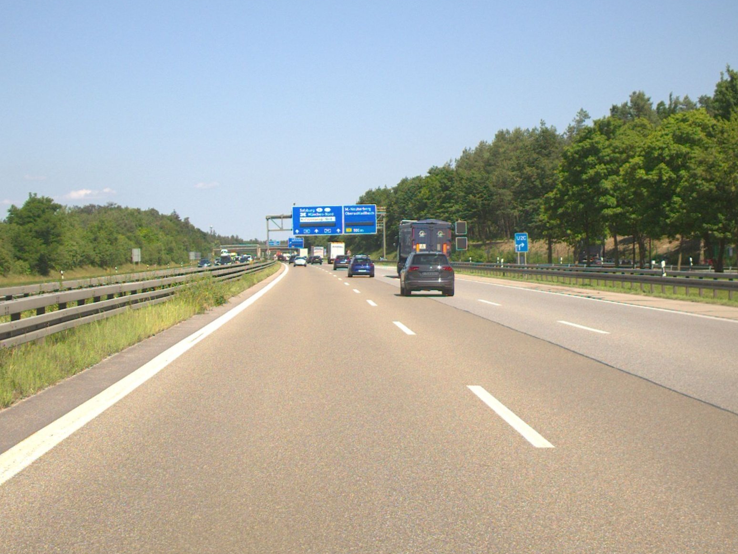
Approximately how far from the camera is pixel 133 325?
26162mm

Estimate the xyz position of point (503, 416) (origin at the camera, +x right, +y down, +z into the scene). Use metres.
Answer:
(1.22, 1.26, 14.94)

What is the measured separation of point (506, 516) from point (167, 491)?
217 cm

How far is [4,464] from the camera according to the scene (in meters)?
11.5

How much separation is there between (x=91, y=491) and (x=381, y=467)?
7.14ft

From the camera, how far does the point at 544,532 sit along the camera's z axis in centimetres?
878

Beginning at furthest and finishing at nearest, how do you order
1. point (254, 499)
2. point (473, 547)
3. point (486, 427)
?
point (486, 427)
point (254, 499)
point (473, 547)

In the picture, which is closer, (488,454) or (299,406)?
(488,454)

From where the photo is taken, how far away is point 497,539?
860cm

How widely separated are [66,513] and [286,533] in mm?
1445

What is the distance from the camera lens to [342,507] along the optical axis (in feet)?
31.4

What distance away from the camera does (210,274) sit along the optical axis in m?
49.4

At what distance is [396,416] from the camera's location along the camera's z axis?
15.0m

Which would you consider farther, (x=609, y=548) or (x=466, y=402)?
(x=466, y=402)

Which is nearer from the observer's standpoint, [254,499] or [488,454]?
[254,499]

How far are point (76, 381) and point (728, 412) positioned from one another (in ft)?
24.5

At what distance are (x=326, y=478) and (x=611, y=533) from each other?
2.58 m

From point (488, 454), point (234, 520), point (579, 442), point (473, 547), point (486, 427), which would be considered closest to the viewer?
point (473, 547)

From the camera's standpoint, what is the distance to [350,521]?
924 centimetres

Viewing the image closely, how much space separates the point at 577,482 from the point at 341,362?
11.1m

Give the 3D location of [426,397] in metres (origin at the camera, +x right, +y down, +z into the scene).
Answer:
(0.59, 1.24, 16.88)

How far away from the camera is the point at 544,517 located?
9.36 m

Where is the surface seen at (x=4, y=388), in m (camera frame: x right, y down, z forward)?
(-3.57, 1.09, 15.93)
